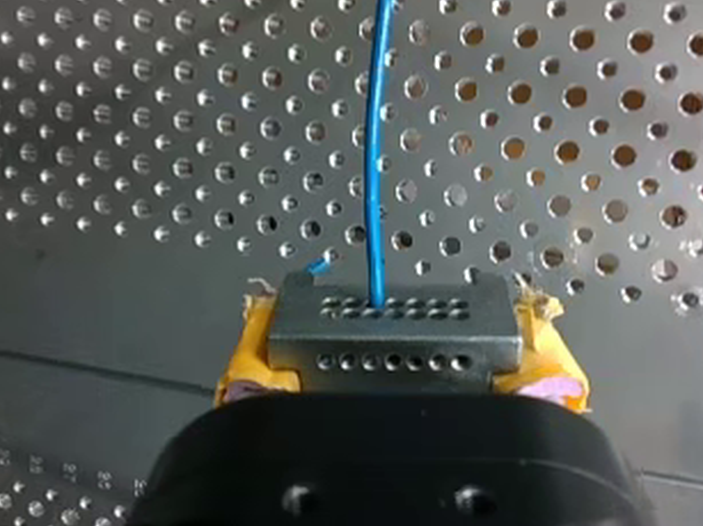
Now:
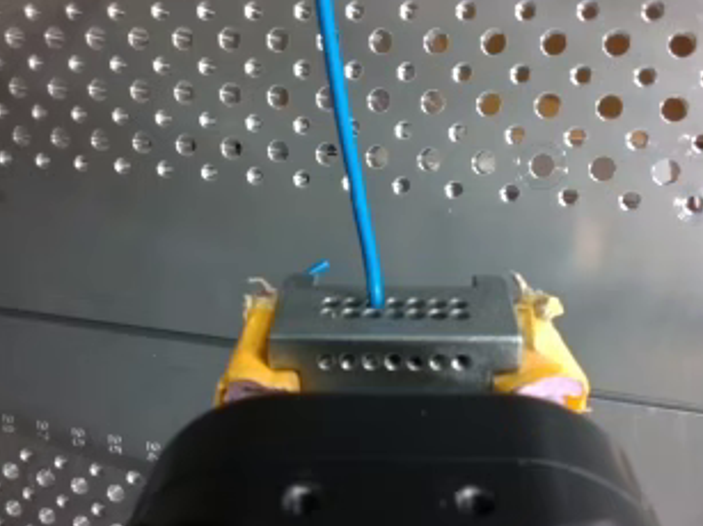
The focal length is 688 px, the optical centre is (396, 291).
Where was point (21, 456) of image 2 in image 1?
[47, 495]
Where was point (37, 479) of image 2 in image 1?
[62, 518]
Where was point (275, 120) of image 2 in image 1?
[309, 201]
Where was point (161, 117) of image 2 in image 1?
[201, 192]
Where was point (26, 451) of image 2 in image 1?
[52, 491]
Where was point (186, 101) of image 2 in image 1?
[226, 179]
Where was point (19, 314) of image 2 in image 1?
[53, 363]
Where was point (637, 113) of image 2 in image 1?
[640, 215]
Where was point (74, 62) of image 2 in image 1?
[120, 136]
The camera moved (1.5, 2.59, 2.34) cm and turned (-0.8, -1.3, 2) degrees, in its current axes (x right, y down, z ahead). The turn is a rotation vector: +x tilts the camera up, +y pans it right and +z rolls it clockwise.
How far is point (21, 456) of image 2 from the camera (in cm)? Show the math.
In image 1: (47, 495)
Lens distortion: small
Without the rotation = (47, 495) rotated by (0.8, 1.3, -2) degrees = (75, 494)
Disparity in x = 75 - 21 = 54 px
Pixels from centre = 75 - 396 = -321 px
Depth = (focal length · move right - pixels from centre · move ahead) / disparity = (688 · 1.5 - (-321) · 2.34) / 54 = (1032 - (-751.14)) / 54 = 1783.14 / 54 = 33.0 cm
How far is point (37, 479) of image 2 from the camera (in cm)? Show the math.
In image 1: (62, 518)
Lens distortion: small
Without the rotation = (62, 518) rotated by (0.8, 1.3, -2) degrees = (90, 516)
Disparity in x = 90 - 37 = 53 px
Pixels from centre = 90 - 396 = -306 px
Depth = (focal length · move right - pixels from centre · move ahead) / disparity = (688 · 1.5 - (-306) · 2.34) / 53 = (1032 - (-716.04)) / 53 = 1748.04 / 53 = 33.0 cm
